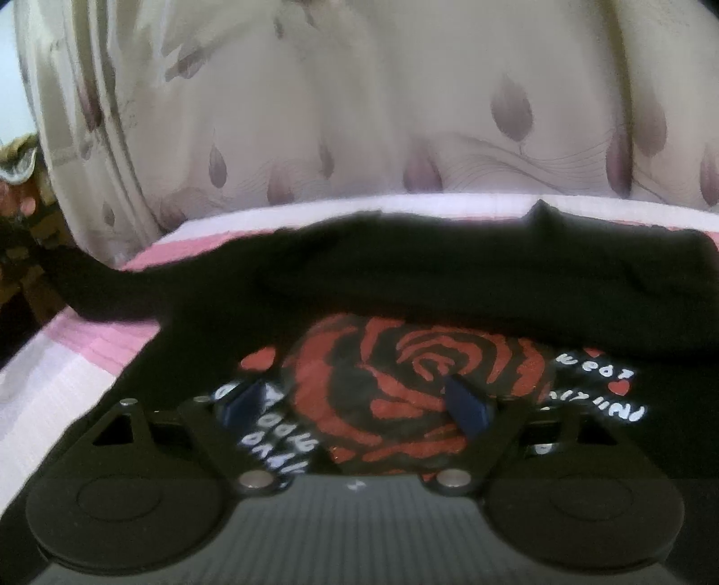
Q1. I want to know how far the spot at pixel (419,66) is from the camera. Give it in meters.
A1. 0.351 meters

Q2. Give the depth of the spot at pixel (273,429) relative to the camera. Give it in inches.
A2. 7.1 inches

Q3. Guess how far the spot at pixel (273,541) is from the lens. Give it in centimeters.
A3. 4.0 centimeters

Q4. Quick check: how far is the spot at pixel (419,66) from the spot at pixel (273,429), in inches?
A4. 17.1 inches

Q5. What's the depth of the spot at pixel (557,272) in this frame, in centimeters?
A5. 21.6 centimeters

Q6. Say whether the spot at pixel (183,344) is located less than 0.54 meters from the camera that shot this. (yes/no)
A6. yes

